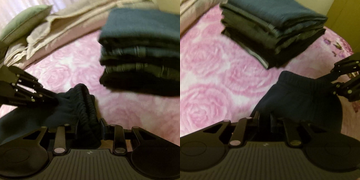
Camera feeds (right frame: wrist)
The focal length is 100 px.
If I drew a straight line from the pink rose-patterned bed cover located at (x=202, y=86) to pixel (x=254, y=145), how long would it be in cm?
16.4 cm
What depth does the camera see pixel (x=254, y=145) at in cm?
6.0 cm
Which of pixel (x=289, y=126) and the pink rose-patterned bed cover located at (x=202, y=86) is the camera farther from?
the pink rose-patterned bed cover located at (x=202, y=86)
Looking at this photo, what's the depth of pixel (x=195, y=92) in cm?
15.7 cm
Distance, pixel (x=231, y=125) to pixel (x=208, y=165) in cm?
5.1 cm
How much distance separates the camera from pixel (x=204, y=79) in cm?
17.1 cm
